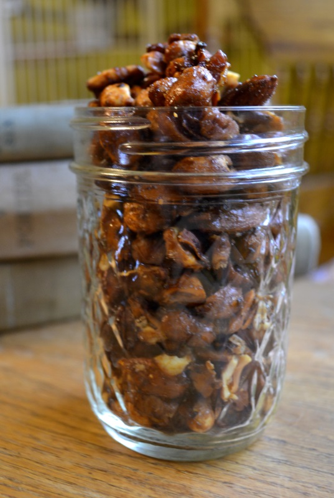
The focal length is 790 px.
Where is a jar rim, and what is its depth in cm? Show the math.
Position in the image: (187, 176)
Edges: (71, 170), (303, 174)
Apparent size = √((303 - 71)² + (174 - 170)²) = 232 px
True size ≈ 6.9 cm
Depth = focal length × true size / apparent size = 790 × 6.9 / 232 = 23.5 cm
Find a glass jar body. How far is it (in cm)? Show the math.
Position in the image: (185, 298)
Edges: (185, 146), (188, 457)
Apparent size = √((188 - 185)² + (457 - 146)²) = 311 px
True size ≈ 9.4 cm
Depth = focal length × true size / apparent size = 790 × 9.4 / 311 = 23.9 cm
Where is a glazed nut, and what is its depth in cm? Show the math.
Position in the image: (233, 376)
Edges: (224, 400), (242, 354)
Apparent size = √((242 - 224)² + (400 - 354)²) = 49 px
True size ≈ 1.5 cm
Depth = focal length × true size / apparent size = 790 × 1.5 / 49 = 24.2 cm
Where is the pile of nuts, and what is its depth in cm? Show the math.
Position in the image: (190, 246)
Edges: (183, 34), (193, 429)
Apparent size = √((193 - 183)² + (429 - 34)²) = 395 px
True size ≈ 11.8 cm
Depth = focal length × true size / apparent size = 790 × 11.8 / 395 = 23.6 cm
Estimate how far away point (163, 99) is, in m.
0.231
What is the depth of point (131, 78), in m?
0.262
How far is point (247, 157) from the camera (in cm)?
23.2
